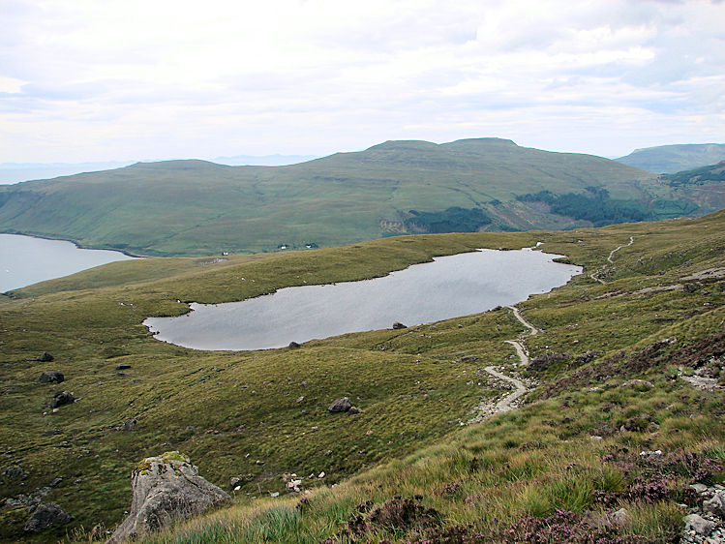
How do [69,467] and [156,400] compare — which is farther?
[156,400]

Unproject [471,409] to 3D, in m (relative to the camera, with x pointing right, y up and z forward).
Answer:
(7.00, -8.87, 24.86)

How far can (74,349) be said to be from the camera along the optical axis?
55.2m

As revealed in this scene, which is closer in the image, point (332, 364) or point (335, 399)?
point (335, 399)

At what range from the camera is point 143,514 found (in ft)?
37.4

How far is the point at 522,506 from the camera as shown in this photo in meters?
6.74

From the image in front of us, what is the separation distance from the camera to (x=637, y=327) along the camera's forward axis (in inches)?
1260

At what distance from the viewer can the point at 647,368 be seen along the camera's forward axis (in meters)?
20.1

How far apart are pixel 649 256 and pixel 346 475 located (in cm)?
8119

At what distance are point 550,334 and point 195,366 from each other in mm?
39833

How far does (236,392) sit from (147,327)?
45585 mm

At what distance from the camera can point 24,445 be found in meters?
27.4

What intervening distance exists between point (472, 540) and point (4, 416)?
42.2 meters

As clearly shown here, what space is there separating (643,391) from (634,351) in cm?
712

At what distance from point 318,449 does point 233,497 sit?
555 cm

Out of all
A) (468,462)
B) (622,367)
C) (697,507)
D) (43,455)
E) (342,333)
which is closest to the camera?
(697,507)

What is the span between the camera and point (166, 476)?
1327cm

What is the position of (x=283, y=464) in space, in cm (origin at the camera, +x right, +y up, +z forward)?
(-474, -1150, 2315)

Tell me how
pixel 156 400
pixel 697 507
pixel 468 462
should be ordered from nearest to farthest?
pixel 697 507
pixel 468 462
pixel 156 400

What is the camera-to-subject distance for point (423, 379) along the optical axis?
107ft

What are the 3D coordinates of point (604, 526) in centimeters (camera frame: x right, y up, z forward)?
(358, -376, 574)

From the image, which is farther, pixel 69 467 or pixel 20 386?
pixel 20 386

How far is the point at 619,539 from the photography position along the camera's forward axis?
17.4 feet
